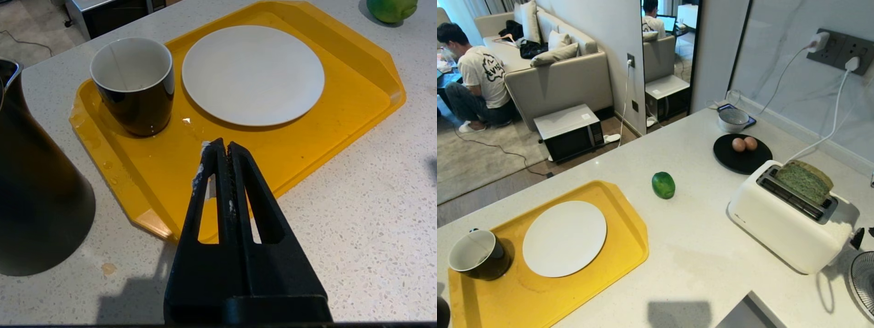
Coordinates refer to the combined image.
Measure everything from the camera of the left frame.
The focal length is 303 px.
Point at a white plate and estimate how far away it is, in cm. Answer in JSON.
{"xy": [252, 74], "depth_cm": 45.0}
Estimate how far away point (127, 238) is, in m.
0.334
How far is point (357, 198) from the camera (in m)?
0.356
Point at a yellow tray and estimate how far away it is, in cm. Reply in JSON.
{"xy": [318, 145], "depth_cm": 39.2}
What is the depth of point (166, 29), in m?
0.524
